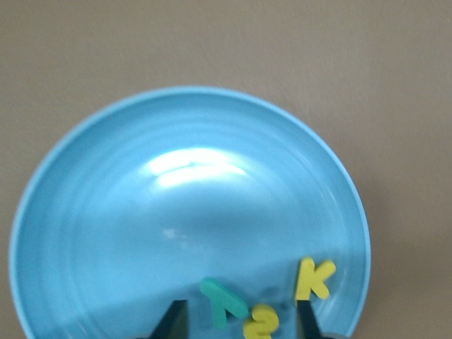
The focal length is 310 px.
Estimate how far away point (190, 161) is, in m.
0.189
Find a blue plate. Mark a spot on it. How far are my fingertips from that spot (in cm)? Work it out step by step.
Where the fingertips would meet: at (241, 315), depth ≈ 16.4 cm
Blue plate: at (121, 234), depth ≈ 18.7 cm
Ahead = object depth − fingertip depth = 18.7 − 16.4 = 2.3 cm
Right of the fingertips ≈ -7.3 cm
Down from the fingertips ≈ -4.0 cm
Straight-line distance = √(ahead² + right² + down²) = √(2.3² + (-7.3)² + (-4.0)²) = 8.6 cm
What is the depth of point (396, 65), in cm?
20.4
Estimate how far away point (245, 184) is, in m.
0.195
